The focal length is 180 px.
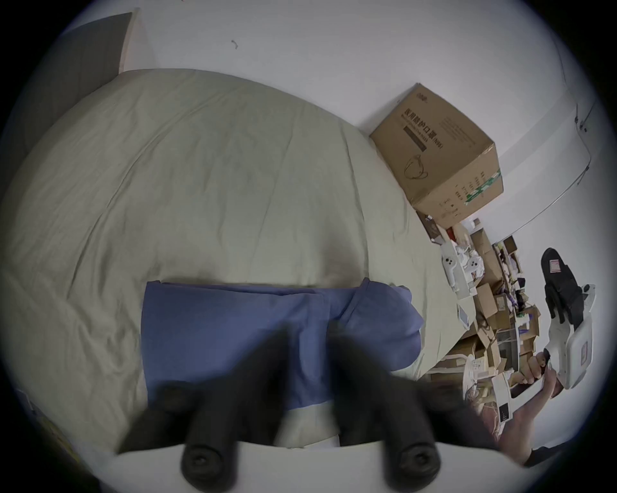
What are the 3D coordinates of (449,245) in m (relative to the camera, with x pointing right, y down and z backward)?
(0.671, -0.009, -0.704)

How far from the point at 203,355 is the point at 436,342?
0.554m

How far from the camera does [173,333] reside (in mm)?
129

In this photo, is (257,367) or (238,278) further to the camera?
(238,278)

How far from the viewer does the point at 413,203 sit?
73.5 cm

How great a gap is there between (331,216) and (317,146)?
0.911 ft

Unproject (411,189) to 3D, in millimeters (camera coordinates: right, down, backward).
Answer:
(484, -271, -748)

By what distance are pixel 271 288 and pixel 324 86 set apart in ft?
3.277

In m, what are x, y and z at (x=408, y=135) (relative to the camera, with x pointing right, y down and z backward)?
(0.526, -0.591, -0.752)

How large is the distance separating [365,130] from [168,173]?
113.3 cm

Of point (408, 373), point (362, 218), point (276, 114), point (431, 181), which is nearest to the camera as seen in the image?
point (408, 373)

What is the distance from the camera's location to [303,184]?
380 millimetres

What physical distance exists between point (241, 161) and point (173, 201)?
160mm

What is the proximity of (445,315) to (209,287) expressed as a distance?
68.6 centimetres

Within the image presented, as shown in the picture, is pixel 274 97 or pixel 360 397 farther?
pixel 274 97

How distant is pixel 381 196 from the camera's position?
568 mm

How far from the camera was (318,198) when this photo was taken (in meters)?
0.383

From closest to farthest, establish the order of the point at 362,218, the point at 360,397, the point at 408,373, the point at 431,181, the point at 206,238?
the point at 360,397 < the point at 206,238 < the point at 408,373 < the point at 362,218 < the point at 431,181

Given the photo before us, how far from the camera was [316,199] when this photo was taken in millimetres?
378

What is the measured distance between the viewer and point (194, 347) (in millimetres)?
133

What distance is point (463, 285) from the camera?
60.9cm

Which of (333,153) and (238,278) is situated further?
(333,153)

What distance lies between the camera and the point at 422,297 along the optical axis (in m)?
0.439
